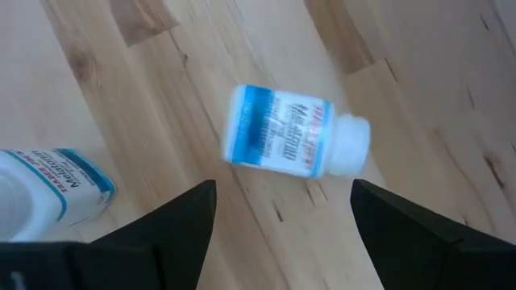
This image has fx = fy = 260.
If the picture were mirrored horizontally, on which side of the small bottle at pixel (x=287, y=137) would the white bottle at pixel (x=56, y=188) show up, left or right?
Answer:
Right
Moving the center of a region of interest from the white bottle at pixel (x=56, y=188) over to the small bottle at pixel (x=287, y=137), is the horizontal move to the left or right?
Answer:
Right
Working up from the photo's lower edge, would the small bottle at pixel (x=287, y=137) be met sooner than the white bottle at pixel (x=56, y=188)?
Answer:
No
